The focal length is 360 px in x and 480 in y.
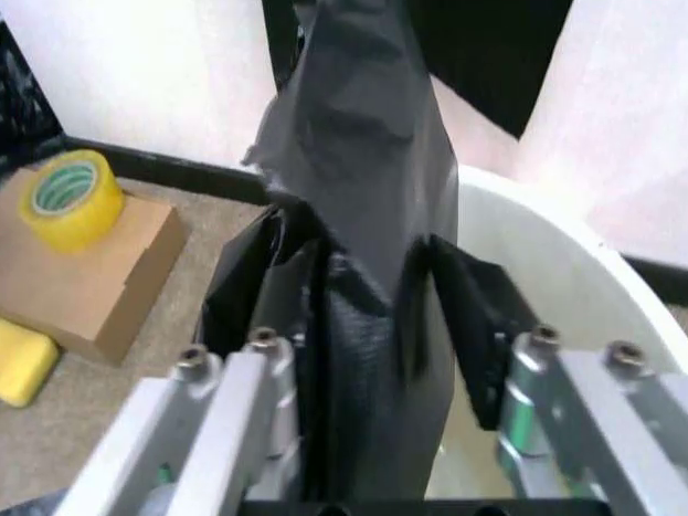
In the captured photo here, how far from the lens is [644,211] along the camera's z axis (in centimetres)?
43.7

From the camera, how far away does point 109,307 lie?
45.6 cm

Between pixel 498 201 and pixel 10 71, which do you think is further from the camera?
pixel 10 71

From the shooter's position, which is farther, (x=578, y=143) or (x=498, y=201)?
(x=578, y=143)

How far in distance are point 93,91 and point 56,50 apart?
0.195 feet

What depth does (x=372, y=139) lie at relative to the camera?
12.1cm

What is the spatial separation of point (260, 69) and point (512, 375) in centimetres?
45.9

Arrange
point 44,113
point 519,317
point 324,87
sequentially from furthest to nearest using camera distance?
point 44,113 > point 324,87 > point 519,317

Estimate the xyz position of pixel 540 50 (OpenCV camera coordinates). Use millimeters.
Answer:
(166, -131, 303)

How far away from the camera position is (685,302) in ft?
1.61

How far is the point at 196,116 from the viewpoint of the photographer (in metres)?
0.55

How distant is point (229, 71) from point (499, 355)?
484 millimetres

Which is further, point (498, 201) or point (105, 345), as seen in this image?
point (105, 345)

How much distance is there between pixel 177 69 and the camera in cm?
50.3

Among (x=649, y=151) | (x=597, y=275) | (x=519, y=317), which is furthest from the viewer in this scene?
(x=649, y=151)

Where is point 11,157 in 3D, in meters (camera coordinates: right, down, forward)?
(-0.622, -0.141, 0.657)

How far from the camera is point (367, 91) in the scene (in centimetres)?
12.3

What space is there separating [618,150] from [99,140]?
0.79 meters

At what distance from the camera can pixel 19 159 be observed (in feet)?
2.14

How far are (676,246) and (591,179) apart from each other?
5.39 inches

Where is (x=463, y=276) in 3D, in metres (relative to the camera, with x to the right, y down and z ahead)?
(0.036, 0.004, 0.108)

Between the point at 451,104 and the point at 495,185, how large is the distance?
21.0cm

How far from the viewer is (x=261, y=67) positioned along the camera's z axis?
46.7 centimetres
